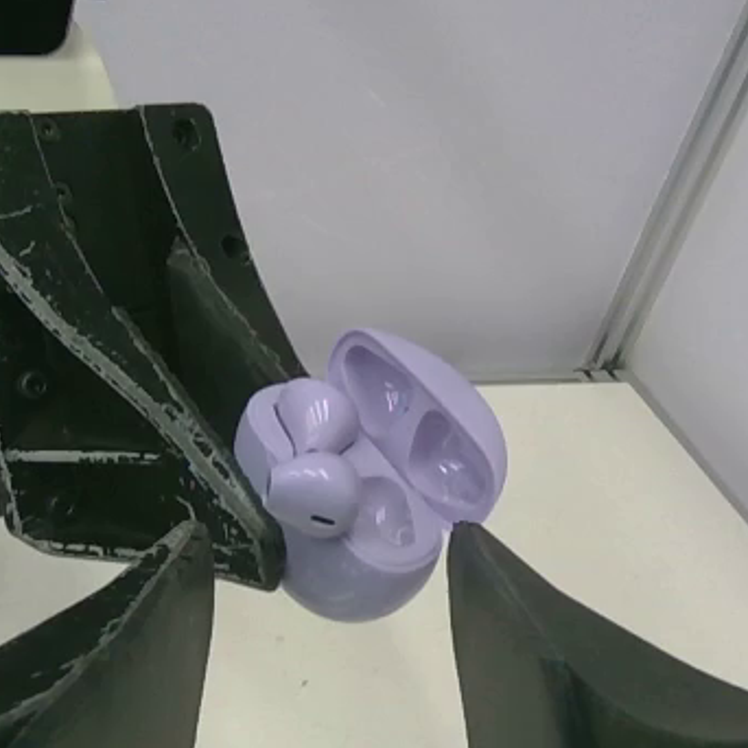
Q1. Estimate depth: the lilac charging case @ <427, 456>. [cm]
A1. It's about 15.7 cm away.

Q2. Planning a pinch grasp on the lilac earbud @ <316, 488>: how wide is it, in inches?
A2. That'd be about 0.6 in.

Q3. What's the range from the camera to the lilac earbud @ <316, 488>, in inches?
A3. About 5.7 in from the camera.

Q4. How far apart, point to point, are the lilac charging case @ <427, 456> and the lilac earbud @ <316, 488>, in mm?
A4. It comes to 24 mm.

